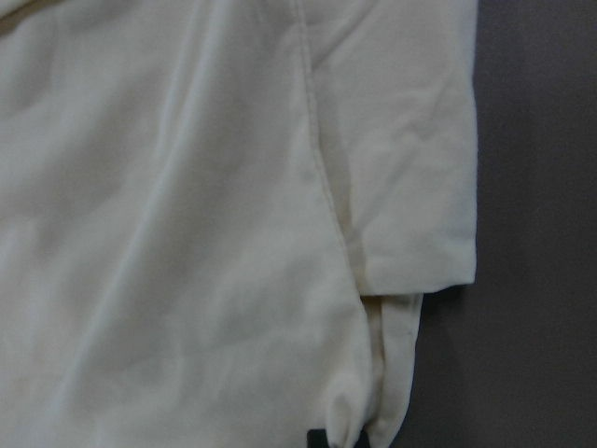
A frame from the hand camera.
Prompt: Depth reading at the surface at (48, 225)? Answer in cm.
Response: 16.7

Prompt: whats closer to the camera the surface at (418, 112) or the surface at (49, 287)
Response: surface at (418, 112)

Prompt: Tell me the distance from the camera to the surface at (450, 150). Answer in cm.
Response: 13.8

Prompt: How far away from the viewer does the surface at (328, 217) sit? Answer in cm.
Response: 15.2

